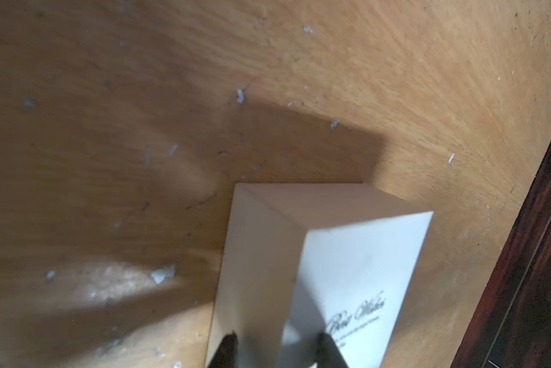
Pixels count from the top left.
Query: What about the small white box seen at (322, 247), within 9.3cm of the jaw tips? (yes/no)
Result: yes
